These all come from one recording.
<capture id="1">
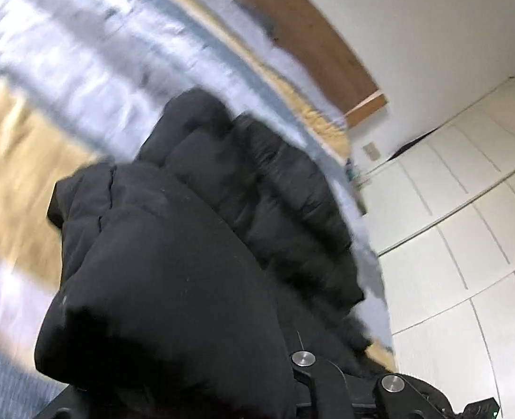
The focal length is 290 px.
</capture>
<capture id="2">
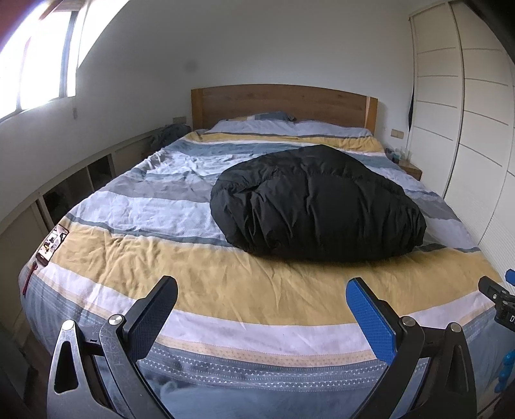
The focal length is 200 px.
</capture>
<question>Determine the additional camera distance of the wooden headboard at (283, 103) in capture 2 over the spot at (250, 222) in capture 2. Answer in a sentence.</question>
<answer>Relative to the spot at (250, 222) in capture 2, the wooden headboard at (283, 103) in capture 2 is further back by 1262 mm.</answer>
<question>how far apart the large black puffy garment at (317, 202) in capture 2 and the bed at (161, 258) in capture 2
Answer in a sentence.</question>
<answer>The bed at (161, 258) in capture 2 lies at a distance from the large black puffy garment at (317, 202) in capture 2 of about 349 mm.</answer>
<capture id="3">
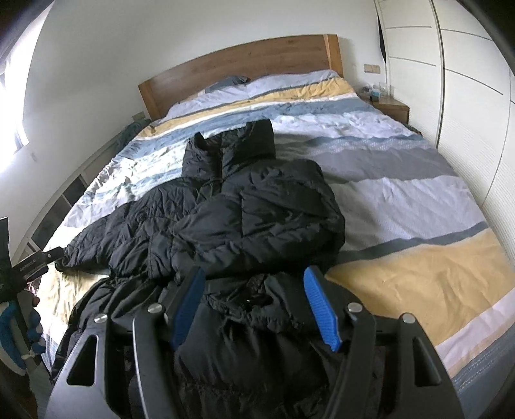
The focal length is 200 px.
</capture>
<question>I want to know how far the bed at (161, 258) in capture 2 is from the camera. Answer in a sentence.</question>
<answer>Relative to the camera, the bed at (161, 258) in capture 2 sits at a depth of 392 mm.</answer>
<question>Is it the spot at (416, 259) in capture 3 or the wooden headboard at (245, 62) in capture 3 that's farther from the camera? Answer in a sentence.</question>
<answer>When the spot at (416, 259) in capture 3 and the wooden headboard at (245, 62) in capture 3 are compared by camera distance, the farther is the wooden headboard at (245, 62) in capture 3.</answer>
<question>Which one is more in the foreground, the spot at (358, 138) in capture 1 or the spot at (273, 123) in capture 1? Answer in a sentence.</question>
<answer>Of the spot at (358, 138) in capture 1 and the spot at (273, 123) in capture 1, the one in front from the camera's view is the spot at (273, 123) in capture 1.</answer>
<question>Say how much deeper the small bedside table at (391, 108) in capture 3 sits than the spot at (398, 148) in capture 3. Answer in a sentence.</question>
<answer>Subtracting the depth of the spot at (398, 148) in capture 3 from that of the small bedside table at (391, 108) in capture 3 gives 639 mm.</answer>
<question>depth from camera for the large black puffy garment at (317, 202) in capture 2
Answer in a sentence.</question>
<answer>The large black puffy garment at (317, 202) in capture 2 lies at roughly 366 mm from the camera.</answer>
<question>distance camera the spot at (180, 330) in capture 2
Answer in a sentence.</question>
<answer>Along the camera's viewing axis, the spot at (180, 330) in capture 2 is 259 mm out.</answer>
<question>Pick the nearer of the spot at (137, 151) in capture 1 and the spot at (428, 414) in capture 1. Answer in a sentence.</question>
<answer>Between the spot at (137, 151) in capture 1 and the spot at (428, 414) in capture 1, the lens is nearest to the spot at (428, 414) in capture 1.</answer>
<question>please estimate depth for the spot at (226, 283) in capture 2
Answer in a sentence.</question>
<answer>Seen from the camera, the spot at (226, 283) in capture 2 lies at a depth of 353 mm.</answer>
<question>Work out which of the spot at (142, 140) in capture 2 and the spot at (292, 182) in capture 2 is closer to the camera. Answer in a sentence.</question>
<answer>The nearer to the camera, of the spot at (142, 140) in capture 2 and the spot at (292, 182) in capture 2, is the spot at (292, 182) in capture 2.</answer>
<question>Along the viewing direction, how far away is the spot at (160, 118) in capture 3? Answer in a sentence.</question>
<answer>Seen from the camera, the spot at (160, 118) in capture 3 lies at a depth of 1642 mm.</answer>
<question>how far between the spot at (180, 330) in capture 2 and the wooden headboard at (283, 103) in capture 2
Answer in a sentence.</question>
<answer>Going straight from the spot at (180, 330) in capture 2 to the wooden headboard at (283, 103) in capture 2 covers 1901 mm.</answer>
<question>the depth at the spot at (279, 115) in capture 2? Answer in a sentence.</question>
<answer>The spot at (279, 115) in capture 2 lies at roughly 1633 mm from the camera.</answer>
